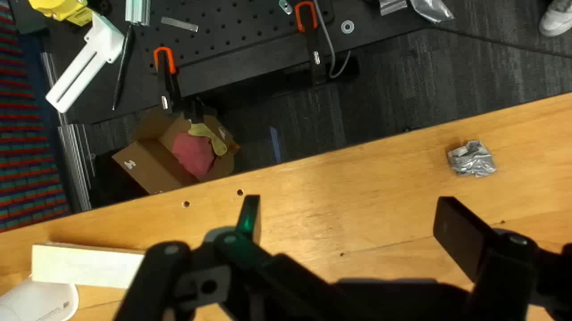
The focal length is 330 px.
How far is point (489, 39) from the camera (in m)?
1.152
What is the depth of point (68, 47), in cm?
53.7
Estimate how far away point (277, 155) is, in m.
1.275
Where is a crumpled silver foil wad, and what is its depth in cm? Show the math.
Position in the image: (471, 158)
Opposite edges: (463, 145), (480, 177)
Size in pixels = sqrt((480 - 463)**2 + (177 - 145)**2) = 36 px
True size ~ 4.6 cm
Depth = focal length * true size / size in pixels = 330 * 4.6 / 36 = 42.2 cm
